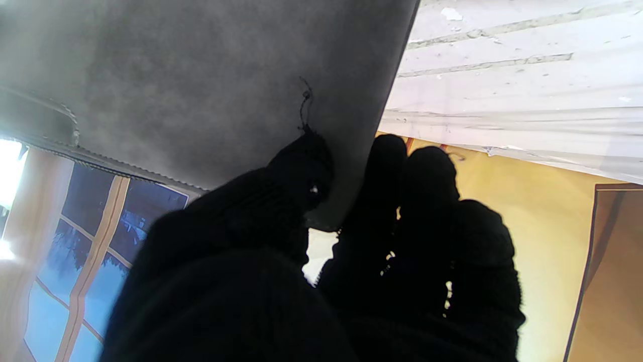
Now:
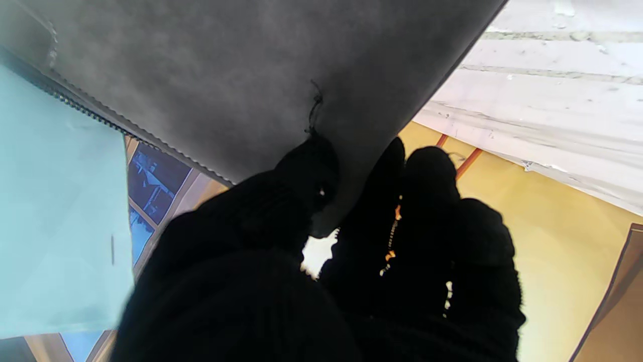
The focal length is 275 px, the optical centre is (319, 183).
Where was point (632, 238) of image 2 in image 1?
[599, 198]
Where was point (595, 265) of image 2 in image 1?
[572, 231]
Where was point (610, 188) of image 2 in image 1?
[564, 156]
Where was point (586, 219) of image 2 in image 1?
[554, 190]
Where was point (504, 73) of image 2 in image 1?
[433, 74]
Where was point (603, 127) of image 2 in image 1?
[529, 104]
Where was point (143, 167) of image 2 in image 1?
[134, 223]
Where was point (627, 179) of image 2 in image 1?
[572, 145]
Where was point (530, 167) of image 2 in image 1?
[492, 152]
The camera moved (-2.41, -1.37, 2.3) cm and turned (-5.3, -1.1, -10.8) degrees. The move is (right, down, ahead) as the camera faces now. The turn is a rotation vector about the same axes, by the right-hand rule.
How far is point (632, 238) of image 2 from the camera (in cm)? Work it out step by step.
In image 1: (599, 198)
Lens distortion: too large to triangulate
Depth ≈ 39.3 cm
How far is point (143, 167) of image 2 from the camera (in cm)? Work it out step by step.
In image 1: (134, 223)
Lens distortion: small
With the camera's turn undone = (134, 223) rotated by (5.3, 1.1, 10.8) degrees = (140, 163)
Parallax in y = 163 − 167 = -4 px, too small to triangulate
Depth ≈ 72.8 cm
